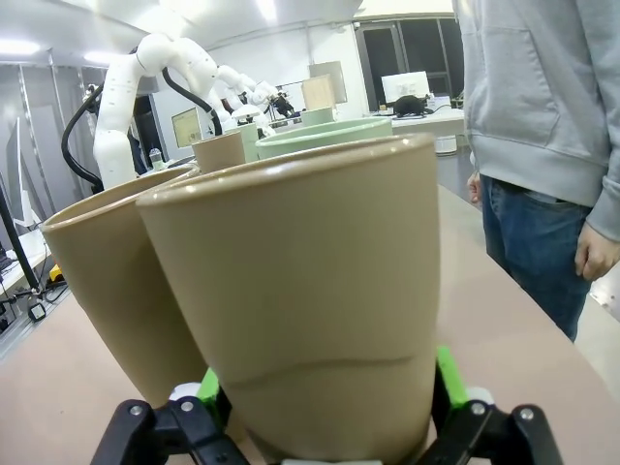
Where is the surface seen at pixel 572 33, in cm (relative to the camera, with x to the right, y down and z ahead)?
(38.8, -31.1, 33.7)

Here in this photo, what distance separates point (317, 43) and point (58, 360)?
6333mm

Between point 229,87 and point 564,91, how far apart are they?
2.374m

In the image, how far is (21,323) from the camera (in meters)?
0.723

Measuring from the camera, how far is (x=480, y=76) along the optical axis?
51.7cm

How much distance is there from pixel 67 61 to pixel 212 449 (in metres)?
5.054

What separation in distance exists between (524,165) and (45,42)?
444.7 cm

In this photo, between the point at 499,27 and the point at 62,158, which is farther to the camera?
the point at 62,158

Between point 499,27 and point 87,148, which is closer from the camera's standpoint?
point 499,27

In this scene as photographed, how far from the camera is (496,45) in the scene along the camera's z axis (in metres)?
0.435

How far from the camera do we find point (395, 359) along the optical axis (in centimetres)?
7.5

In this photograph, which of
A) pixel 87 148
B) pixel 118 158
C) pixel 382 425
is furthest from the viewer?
pixel 87 148

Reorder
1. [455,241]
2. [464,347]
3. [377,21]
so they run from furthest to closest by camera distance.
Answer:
1. [377,21]
2. [455,241]
3. [464,347]

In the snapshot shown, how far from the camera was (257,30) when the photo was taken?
16.522 ft

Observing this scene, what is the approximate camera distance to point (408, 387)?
3.20 inches

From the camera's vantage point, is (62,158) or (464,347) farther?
(62,158)

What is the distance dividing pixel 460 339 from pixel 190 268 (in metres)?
0.235

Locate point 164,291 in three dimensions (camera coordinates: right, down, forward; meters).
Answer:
(-0.064, 0.021, 0.143)

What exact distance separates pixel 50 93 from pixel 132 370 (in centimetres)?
464.0

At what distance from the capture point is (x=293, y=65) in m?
5.574

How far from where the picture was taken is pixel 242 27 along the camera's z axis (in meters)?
4.731

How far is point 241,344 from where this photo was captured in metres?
0.073

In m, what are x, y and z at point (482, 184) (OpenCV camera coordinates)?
(0.355, -0.121, 0.648)
